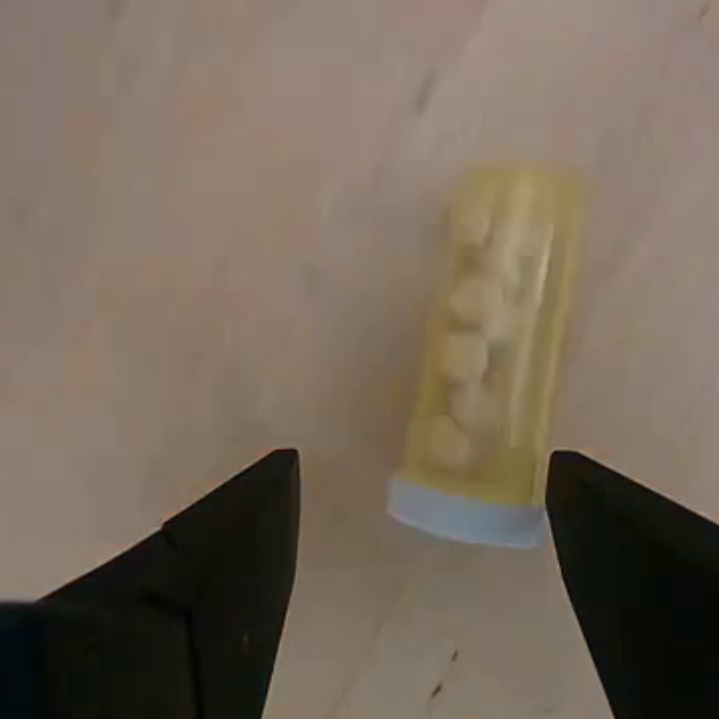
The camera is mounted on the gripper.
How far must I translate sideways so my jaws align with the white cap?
Right: 8 mm.
